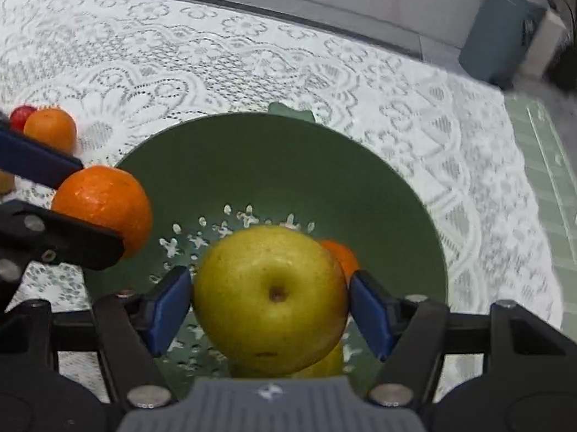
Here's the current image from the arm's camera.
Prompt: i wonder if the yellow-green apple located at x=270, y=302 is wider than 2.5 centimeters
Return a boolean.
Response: true

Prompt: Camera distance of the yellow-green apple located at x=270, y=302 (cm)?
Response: 12.8

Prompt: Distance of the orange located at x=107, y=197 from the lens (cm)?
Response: 15.9

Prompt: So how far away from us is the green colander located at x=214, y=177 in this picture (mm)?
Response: 292

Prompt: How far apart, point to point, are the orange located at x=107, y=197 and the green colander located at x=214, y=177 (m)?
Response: 0.136

